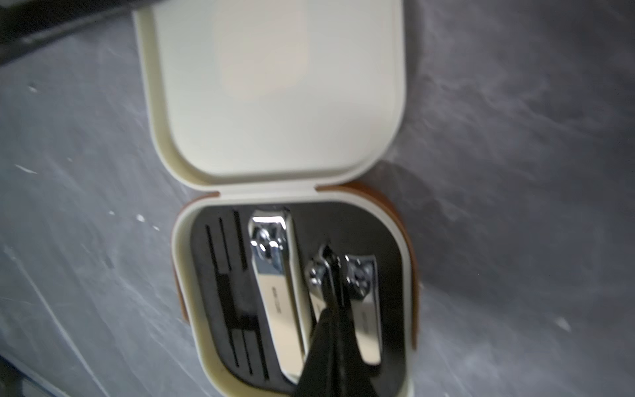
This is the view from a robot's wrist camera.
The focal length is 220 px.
Input: Does the TCP fall short of the small clipper located at [274, 255] after 0.8 inches along its heading? Write 1 for yes and 0 for no.
Output: 0
Input: Could you tell me how far to the left or right the small clipper located at [274, 255] is from the fingers in inches? Leave out the unit. Positive means right.
Output: -0.8
Input: vertical gripper-frame offset to the small clipper located at [274, 255] in inches? Leave out the unit. Use signs: + is down.
Output: -1.0
